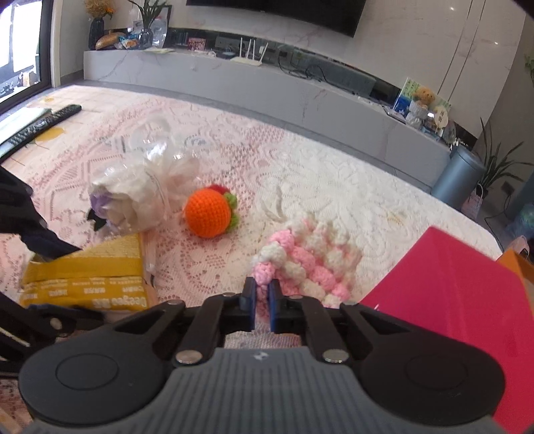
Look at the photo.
Prompt: After applying np.flipud to the image, which would appear lower, the remote control located at (67, 110) or the orange crochet ball located at (208, 213)?
Response: The remote control.

Prompt: If the photo were read like a map with north at the top, which of the orange crochet ball located at (208, 213) or the remote control located at (67, 110) would be further south?
Response: The orange crochet ball.

Prompt: Along the image's horizontal, which way should someone push the orange crochet ball located at (208, 213) to move it toward the remote control located at (67, 110), left or right?
Response: Left.

Prompt: Would the remote control located at (67, 110) need a longer hook than the orange crochet ball located at (208, 213) to pull it in to the camera?
Response: Yes.

Prompt: Which direction would be a mistaken instruction for sliding from the orange crochet ball located at (208, 213) over to the remote control located at (67, 110) in this image, left or right?
Response: Right.

Prompt: Would it be a mistake to say the orange crochet ball located at (208, 213) is farther from the camera than the remote control located at (67, 110)?
Response: Yes.

